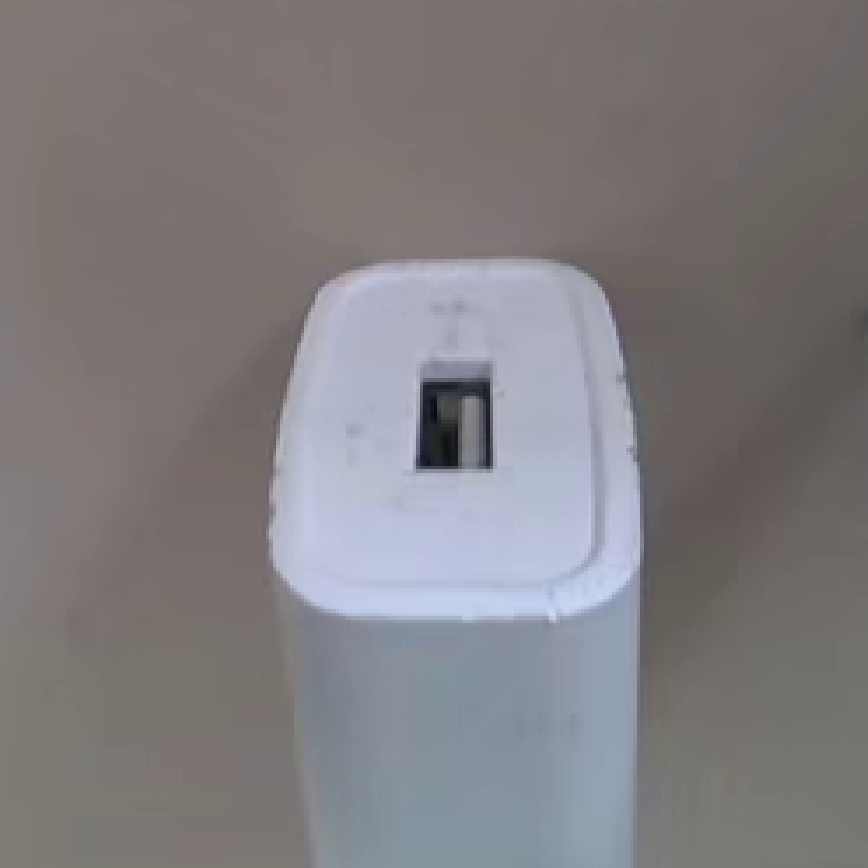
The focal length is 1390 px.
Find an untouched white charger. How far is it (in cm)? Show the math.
Pixel: (456, 628)
Edges: (288, 659), (635, 659)
Apparent size = 635 − 288 = 347 px
Actual size ≈ 2.2 cm
Distance from the camera = focal length × actual size / apparent size = 1390 × 2.2 / 347 = 8.8 cm
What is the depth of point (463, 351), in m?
0.100
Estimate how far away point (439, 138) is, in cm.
10.5
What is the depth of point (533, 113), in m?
0.103
